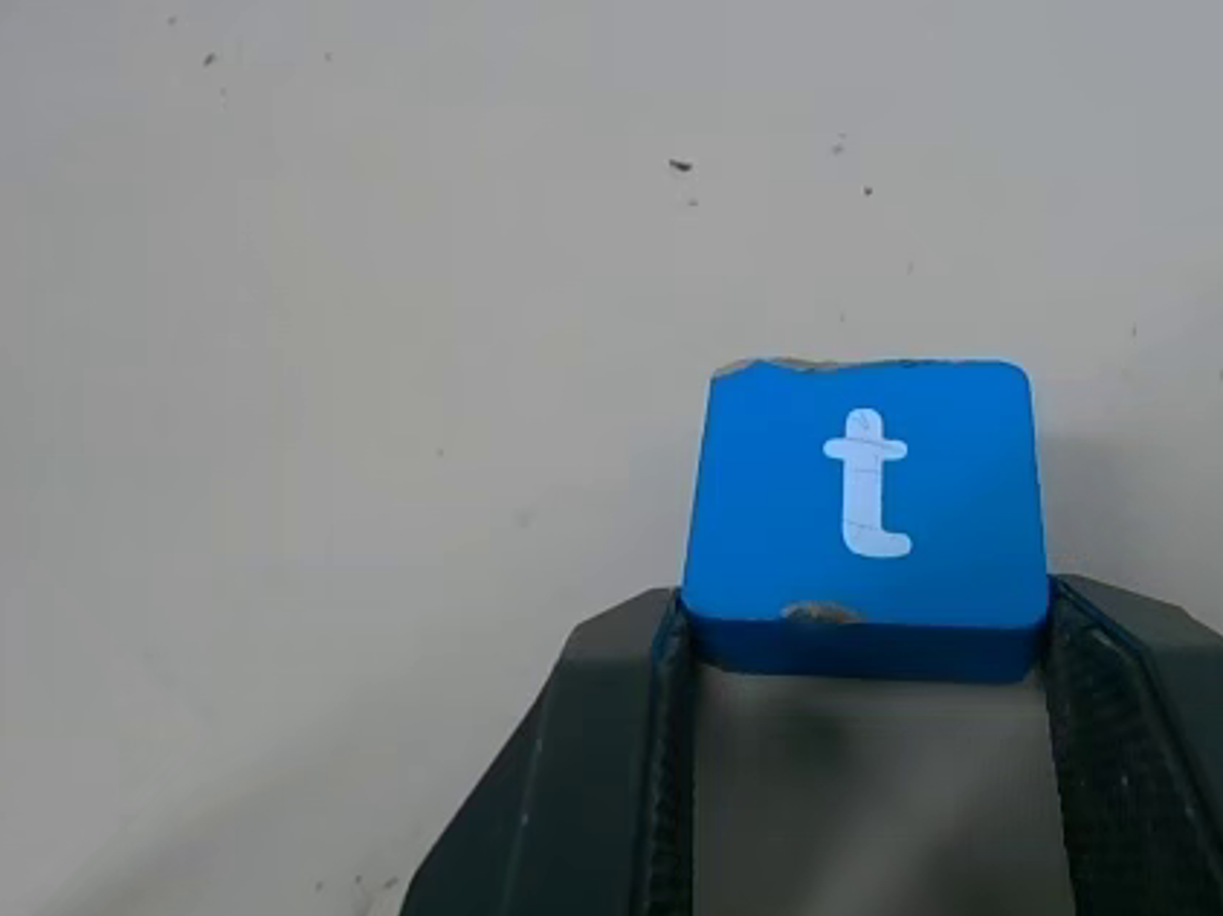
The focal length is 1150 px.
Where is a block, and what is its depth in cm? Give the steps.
Pixel: (867, 529)
Endpoints: (695, 518), (1042, 522)
Apparent size = √((1042 - 695)² + (522 - 518)²) = 347 px
True size ≈ 2.9 cm
Depth = focal length × true size / apparent size = 1150 × 2.9 / 347 = 9.6 cm
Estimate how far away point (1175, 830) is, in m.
0.07
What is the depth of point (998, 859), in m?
0.09
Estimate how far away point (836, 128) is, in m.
0.15
